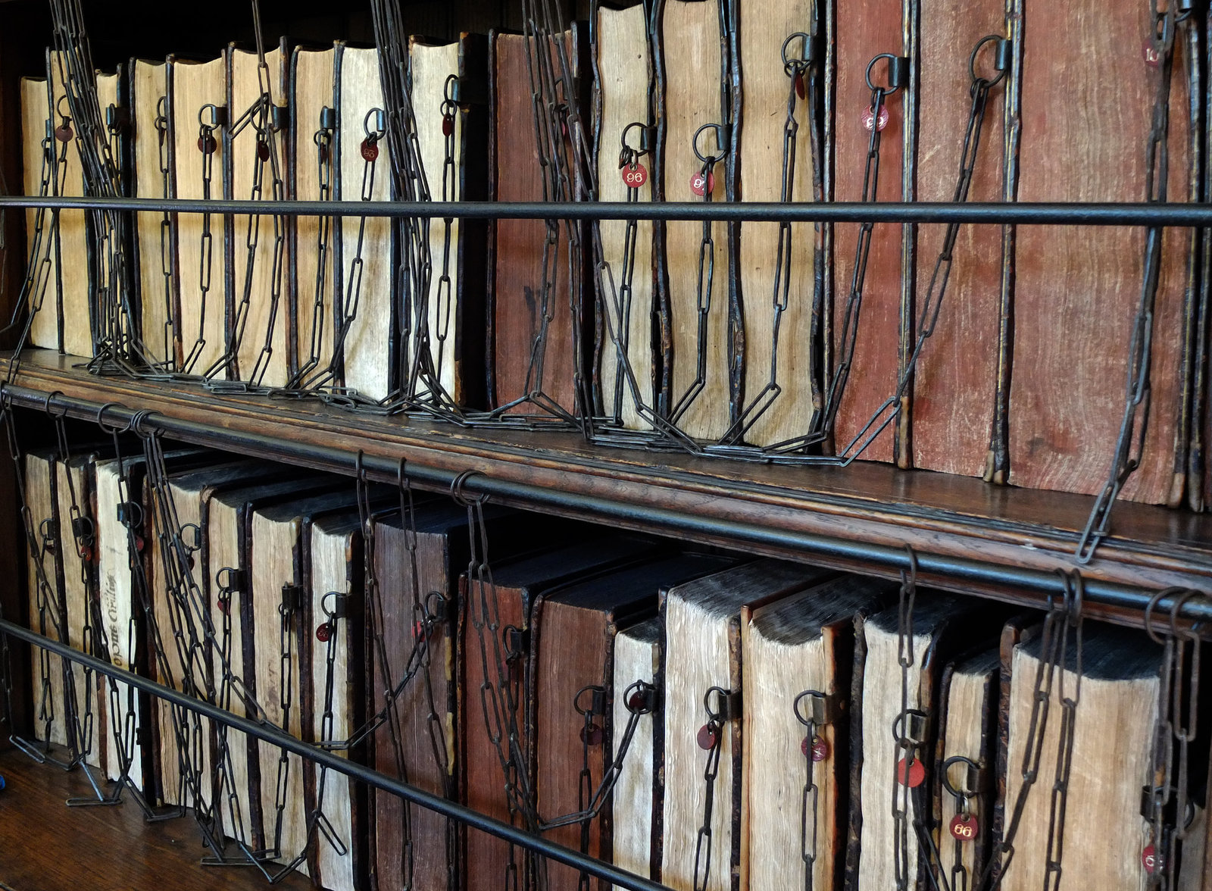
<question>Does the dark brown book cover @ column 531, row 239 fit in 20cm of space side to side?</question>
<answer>Yep.</answer>
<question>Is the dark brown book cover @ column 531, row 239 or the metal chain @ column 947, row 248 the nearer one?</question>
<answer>For the dark brown book cover @ column 531, row 239 versus the metal chain @ column 947, row 248, closer to the camera is the metal chain.</answer>
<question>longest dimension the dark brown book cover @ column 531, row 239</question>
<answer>The overall length of the dark brown book cover @ column 531, row 239 works out to 37cm.</answer>
